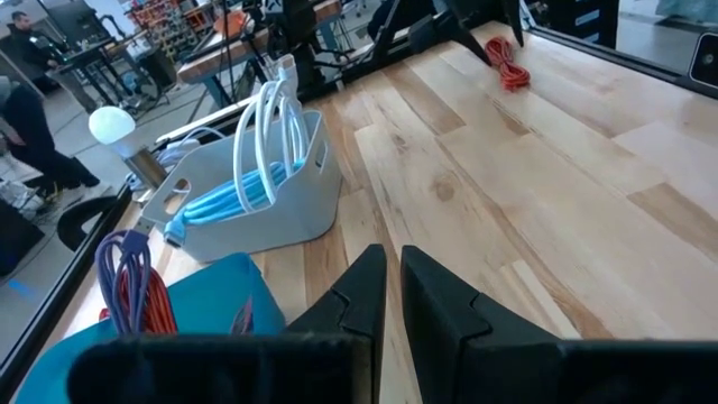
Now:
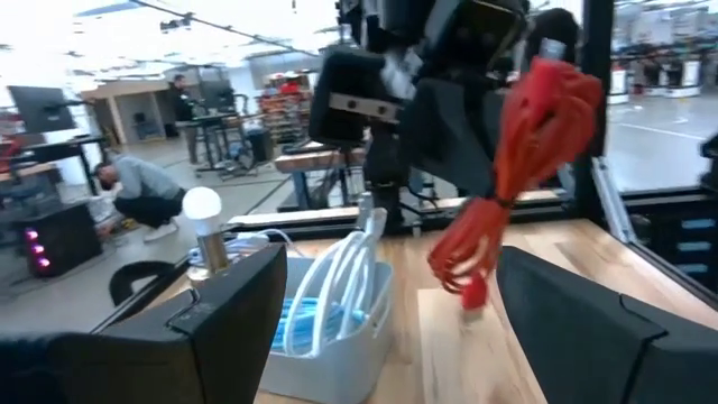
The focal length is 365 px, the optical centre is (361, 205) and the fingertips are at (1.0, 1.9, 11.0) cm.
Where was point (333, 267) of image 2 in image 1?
[258, 120]
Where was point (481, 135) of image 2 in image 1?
out of view
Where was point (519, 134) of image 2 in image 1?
out of view
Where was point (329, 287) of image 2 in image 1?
[260, 140]
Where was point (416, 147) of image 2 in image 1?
out of view
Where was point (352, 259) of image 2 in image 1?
[275, 109]
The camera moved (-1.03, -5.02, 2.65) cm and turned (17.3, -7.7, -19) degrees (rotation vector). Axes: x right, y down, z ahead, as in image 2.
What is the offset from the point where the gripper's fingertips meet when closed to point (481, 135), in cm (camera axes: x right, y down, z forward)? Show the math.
In image 1: out of view, so can't triangulate
Depth by eye ≈ 22.1 cm
Right of the camera = (x - centre x) * depth / focal length = (481 - 361) * 22.1 / 365 = 7.3 cm
Down from the camera = (y - centre y) * depth / focal length = (135 - 205) * 22.1 / 365 = -4.2 cm
From the fingertips = (right, down, depth) - fingertips = (7.3, -4.2, 22.1) - (1.0, 1.9, 11.0) = (6.3, -6.1, 11.1) cm
Between the fingers? no
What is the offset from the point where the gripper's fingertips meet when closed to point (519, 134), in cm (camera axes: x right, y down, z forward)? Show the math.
In image 1: out of view, so can't triangulate
Depth by eye ≈ 15.5 cm
Right of the camera = (x - centre x) * depth / focal length = (519 - 361) * 15.5 / 365 = 6.7 cm
Down from the camera = (y - centre y) * depth / focal length = (134 - 205) * 15.5 / 365 = -3.0 cm
From the fingertips = (right, down, depth) - fingertips = (6.7, -3.0, 15.5) - (1.0, 1.9, 11.0) = (5.7, -4.9, 4.5) cm
Between the fingers? no
